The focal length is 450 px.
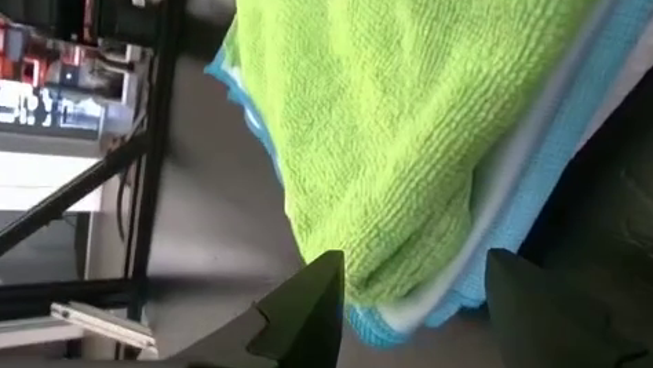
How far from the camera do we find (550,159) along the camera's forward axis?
0.11m

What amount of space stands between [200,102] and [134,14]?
166mm

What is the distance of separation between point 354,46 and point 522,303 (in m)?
0.10

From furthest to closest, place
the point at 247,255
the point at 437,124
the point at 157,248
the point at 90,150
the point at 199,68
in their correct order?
the point at 90,150 > the point at 157,248 > the point at 199,68 > the point at 247,255 > the point at 437,124

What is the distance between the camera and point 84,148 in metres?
4.86

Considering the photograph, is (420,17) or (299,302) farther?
(420,17)

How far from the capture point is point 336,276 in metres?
0.09

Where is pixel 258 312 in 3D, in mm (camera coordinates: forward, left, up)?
(72, 11, -20)

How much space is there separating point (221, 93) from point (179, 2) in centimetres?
20.4

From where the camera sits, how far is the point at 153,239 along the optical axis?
2.013ft

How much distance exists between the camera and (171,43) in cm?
55.5

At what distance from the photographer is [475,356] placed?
0.518 feet

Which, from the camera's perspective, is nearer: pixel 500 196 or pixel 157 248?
pixel 500 196

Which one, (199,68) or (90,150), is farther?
(90,150)

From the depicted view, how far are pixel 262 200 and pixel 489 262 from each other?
241mm

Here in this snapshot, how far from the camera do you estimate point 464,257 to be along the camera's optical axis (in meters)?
0.12

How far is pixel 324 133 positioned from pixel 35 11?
468mm

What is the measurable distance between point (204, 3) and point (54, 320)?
450 mm

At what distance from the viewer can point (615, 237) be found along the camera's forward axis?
0.12 m

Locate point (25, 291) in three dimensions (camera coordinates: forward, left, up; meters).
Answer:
(0.588, 0.371, -0.134)

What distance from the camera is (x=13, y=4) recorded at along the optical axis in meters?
0.48

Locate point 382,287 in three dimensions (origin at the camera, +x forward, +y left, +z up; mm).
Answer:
(126, -16, -29)

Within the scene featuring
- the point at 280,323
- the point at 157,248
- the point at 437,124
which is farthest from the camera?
the point at 157,248
